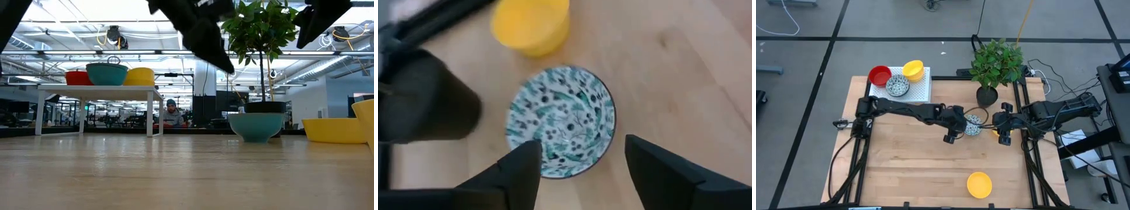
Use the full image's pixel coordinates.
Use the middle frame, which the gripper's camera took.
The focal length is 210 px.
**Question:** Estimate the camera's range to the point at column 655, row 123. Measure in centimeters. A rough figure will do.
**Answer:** 23 cm.

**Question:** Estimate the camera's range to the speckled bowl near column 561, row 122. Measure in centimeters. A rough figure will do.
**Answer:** 26 cm.

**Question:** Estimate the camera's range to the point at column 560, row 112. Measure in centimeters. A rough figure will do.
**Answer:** 26 cm.

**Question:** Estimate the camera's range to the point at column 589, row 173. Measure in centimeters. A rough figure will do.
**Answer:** 24 cm.

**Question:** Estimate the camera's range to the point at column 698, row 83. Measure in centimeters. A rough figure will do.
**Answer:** 23 cm.

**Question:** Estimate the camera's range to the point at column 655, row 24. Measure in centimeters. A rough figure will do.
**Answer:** 27 cm.

